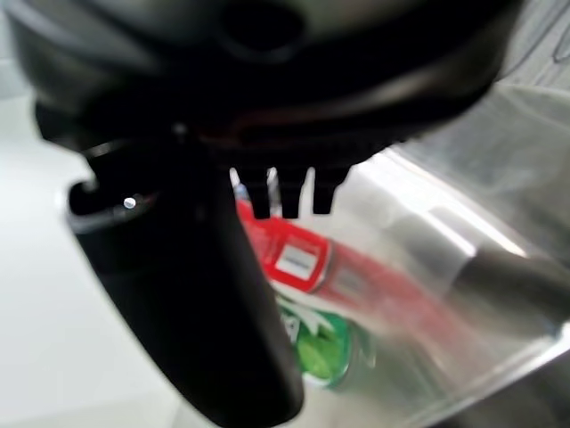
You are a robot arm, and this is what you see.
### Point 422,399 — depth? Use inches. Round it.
Somewhere near 8 in.

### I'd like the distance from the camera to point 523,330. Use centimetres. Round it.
That's 18 cm.

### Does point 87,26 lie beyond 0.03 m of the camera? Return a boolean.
True

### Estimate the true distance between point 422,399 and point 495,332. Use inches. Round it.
About 3 in apart.

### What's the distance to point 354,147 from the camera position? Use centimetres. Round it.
7 cm, roughly.

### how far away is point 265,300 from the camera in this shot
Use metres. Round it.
I'd estimate 0.09 m.

